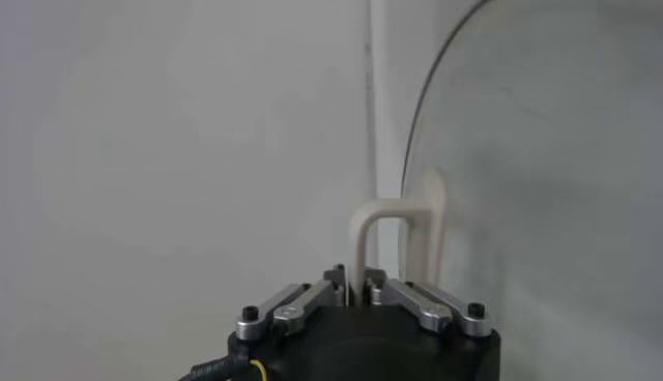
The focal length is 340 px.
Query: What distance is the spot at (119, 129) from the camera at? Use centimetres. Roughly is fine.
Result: 39 centimetres
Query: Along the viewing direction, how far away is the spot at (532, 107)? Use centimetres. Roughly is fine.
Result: 17 centimetres
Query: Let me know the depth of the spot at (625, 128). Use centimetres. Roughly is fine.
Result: 12 centimetres
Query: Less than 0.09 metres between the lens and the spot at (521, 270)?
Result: Nope
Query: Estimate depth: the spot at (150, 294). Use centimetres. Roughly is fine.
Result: 42 centimetres
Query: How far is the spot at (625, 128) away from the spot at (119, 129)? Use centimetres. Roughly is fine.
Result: 44 centimetres
